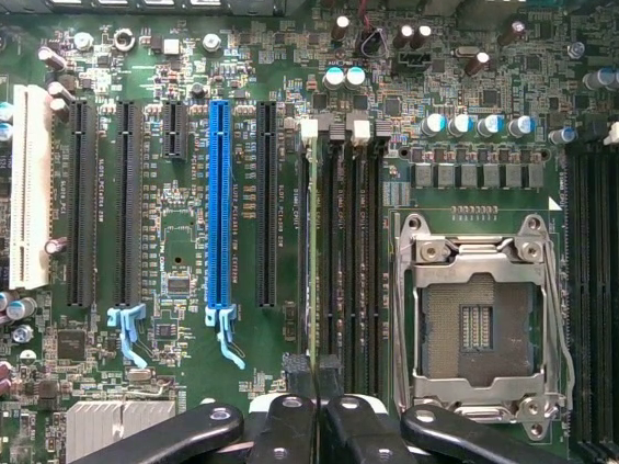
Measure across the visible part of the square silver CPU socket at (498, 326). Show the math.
Real span ≈ 7.9 cm
Endpoints: (392, 325), (559, 328)
Apparent span = √((559 − 392)² + (328 − 325)²) = 167 px
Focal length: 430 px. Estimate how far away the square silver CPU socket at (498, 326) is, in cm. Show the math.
Distance = focal length × real span / apparent span = 430 × 7.9 / 167 = 20.3 cm
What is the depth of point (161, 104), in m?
0.200
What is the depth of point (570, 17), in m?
0.207
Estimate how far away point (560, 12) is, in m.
0.207
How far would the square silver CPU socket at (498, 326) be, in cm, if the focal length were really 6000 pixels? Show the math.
Distance = focal length × real span / apparent span = 6000 × 7.9 / 167 = 283.8 cm
